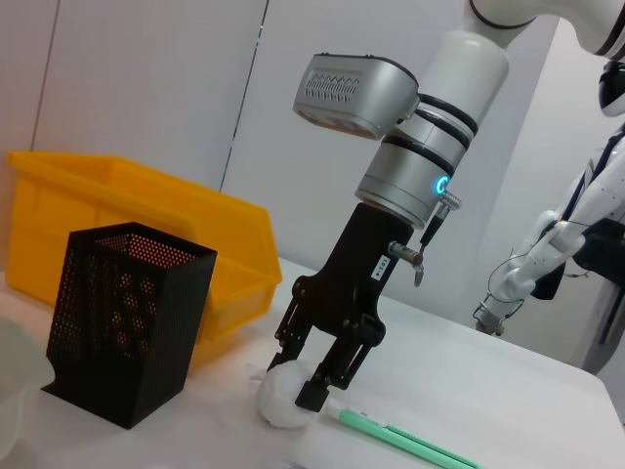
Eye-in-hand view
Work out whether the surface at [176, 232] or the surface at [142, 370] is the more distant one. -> the surface at [176, 232]
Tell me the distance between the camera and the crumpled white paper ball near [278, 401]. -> 41.9 centimetres
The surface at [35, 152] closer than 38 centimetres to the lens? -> no
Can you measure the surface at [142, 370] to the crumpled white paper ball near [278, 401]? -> 10.0 centimetres
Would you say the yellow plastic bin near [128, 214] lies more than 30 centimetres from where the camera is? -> yes
